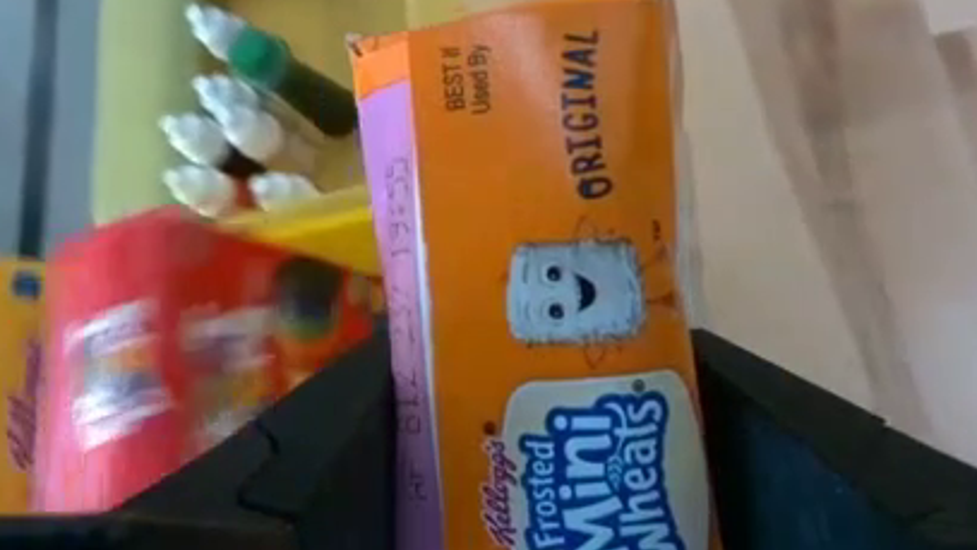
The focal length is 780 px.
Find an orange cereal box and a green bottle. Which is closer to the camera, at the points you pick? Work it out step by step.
Orange cereal box: at (555, 536), depth: about 7.9 cm
Green bottle: at (253, 49), depth: about 26.0 cm
Depths: 7.9 < 26.0
Closer to the camera: orange cereal box
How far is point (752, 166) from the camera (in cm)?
25.5
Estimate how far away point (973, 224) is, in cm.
22.7
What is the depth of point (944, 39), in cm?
24.3
